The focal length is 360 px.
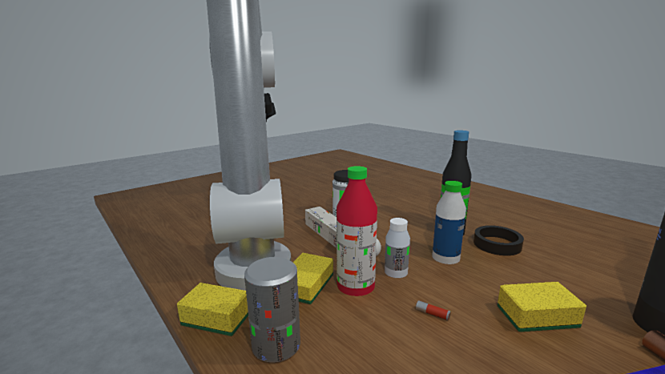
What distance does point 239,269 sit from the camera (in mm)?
619

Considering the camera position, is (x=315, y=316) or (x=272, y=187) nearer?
(x=315, y=316)

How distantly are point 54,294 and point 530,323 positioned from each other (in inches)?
77.60

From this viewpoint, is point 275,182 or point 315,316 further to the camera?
point 275,182

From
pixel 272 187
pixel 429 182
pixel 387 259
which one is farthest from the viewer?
pixel 429 182

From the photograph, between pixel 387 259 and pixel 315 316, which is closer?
pixel 315 316

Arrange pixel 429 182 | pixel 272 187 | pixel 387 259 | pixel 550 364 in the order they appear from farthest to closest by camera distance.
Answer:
pixel 429 182 → pixel 387 259 → pixel 272 187 → pixel 550 364

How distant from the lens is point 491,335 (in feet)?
1.68

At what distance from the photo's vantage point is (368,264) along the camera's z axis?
0.59 metres

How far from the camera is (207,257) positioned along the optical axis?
0.73 m

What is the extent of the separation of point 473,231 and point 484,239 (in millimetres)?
97

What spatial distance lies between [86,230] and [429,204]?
7.549 ft

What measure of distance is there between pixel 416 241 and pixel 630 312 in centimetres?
36.9

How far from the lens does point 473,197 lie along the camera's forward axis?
3.442 ft

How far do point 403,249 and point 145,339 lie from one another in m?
1.22

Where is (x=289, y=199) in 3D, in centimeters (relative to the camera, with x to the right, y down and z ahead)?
(-12.4, 3.6, 105.3)

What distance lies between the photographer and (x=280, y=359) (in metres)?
0.46

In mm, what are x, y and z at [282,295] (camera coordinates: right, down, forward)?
(-60, 131, 436)

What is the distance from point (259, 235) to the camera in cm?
61.0

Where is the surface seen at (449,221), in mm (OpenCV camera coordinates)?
(218, 64, 670)

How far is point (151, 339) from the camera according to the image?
1.38 m

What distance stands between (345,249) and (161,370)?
104.1 cm

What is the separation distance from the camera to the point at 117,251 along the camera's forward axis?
6.763 ft
